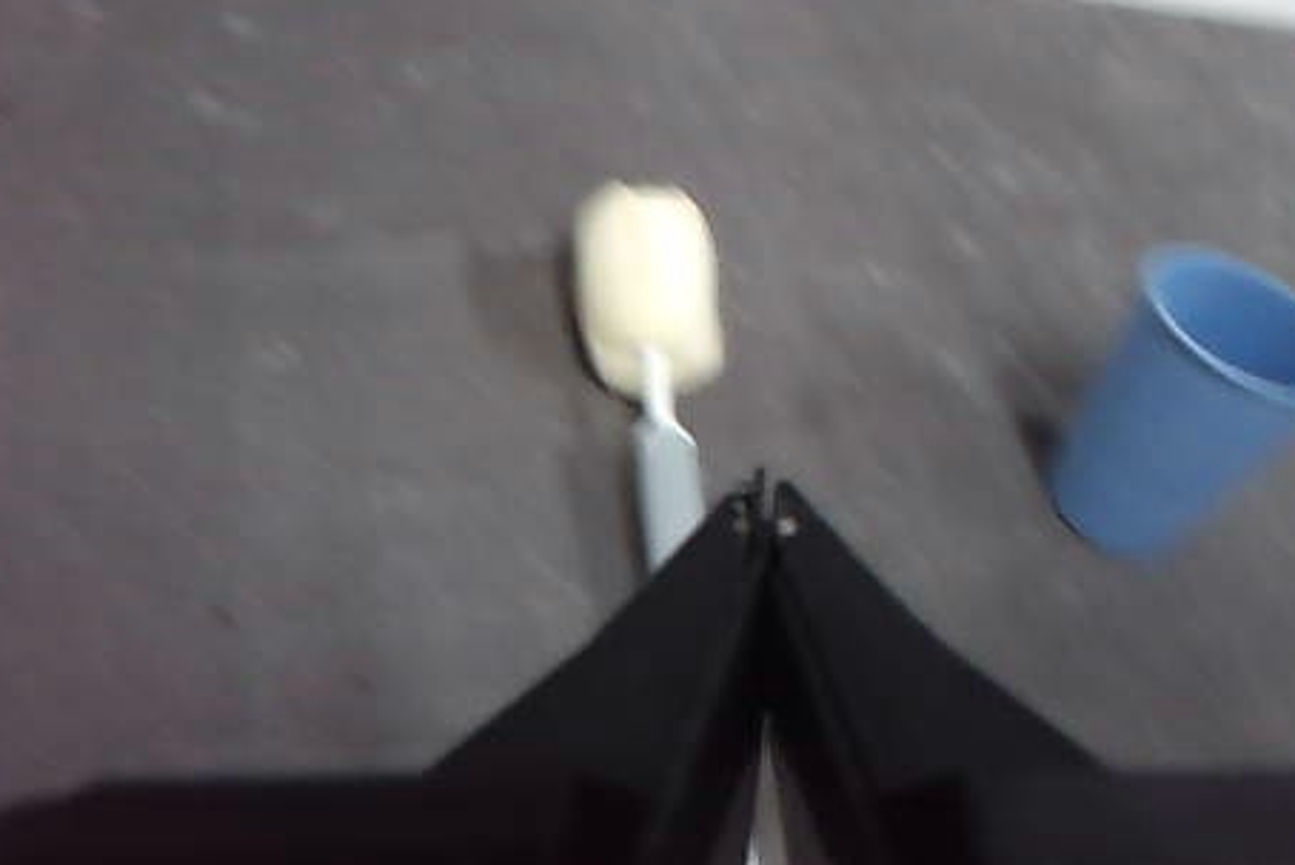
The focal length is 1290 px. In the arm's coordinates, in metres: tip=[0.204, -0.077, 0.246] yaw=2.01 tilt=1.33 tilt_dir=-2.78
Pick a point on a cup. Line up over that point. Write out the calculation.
Cup: at (1199, 403)
Going straight down, the gripper lands: below the picture
Offset right in the picture ≈ 0.211 m
Offset up in the picture ≈ 0.257 m
Picture right, in the arm's axes = (cos(yaw), sin(yaw)) = (cos(2.01), sin(2.01)) = (-0.425, 0.905)
Picture up, in the arm's axes = (-sin(yaw), cos(yaw)) = (-0.905, -0.425)
Move = offset right × picture right + offset up × picture up = 0.211 × (-0.425, 0.905) + 0.257 × (-0.905, -0.425) = (-0.322, 0.082) m
Target = tip + move = (0.204, -0.077) + (-0.322, 0.082) = (-0.118, 0.005) m
Distance to move = √((-0.322)² + 0.082²) = 0.332 m
Already lined up (within 0.02 m)? 0.332 ≥ 0.02, so no
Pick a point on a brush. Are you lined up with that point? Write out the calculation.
Brush: at (646, 324)
Going straight down, the gripper lands: below the picture
Offset right in the picture ≈ 0.019 m
Offset up in the picture ≈ 0.288 m
Picture right, in the arm's axes = (cos(yaw), sin(yaw)) = (cos(2.01), sin(2.01)) = (-0.425, 0.905)
Picture up, in the arm's axes = (-sin(yaw), cos(yaw)) = (-0.905, -0.425)
Move = offset right × picture right + offset up × picture up = 0.019 × (-0.425, 0.905) + 0.288 × (-0.905, -0.425) = (-0.269, -0.105) m
Target = tip + move = (0.204, -0.077) + (-0.269, -0.105) = (-0.065, -0.182) m
Distance to move = √((-0.269)² + (-0.105)²) = 0.289 m
Lined up (within 0.02 m)? 0.289 ≥ 0.02, so no
